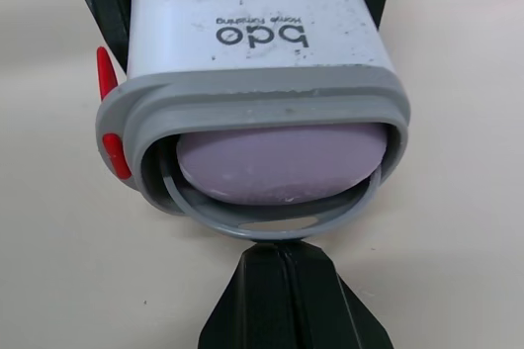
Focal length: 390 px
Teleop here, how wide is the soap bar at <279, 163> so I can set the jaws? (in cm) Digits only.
1.6
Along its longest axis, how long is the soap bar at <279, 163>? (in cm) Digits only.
4.2
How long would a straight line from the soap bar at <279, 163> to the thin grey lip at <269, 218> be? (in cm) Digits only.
1.4
